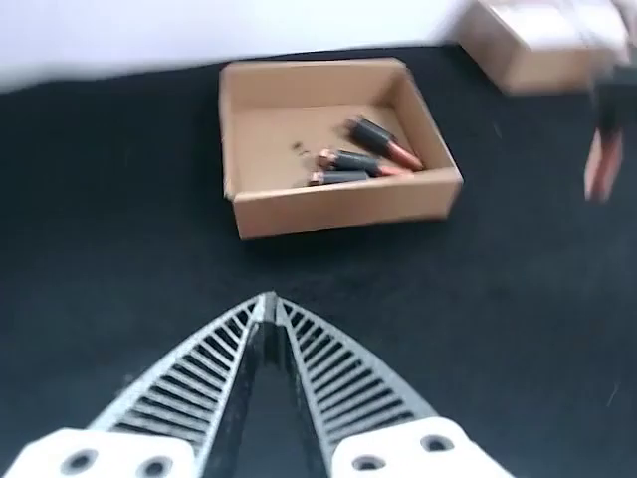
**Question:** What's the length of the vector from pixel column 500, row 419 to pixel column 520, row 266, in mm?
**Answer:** 138

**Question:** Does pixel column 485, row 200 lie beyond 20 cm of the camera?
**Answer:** Yep.

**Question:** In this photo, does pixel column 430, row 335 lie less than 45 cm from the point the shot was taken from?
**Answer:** Yep.

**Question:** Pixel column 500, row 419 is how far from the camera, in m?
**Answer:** 0.280

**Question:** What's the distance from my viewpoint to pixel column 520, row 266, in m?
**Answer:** 0.372

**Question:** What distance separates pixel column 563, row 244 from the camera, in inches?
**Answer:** 15.7

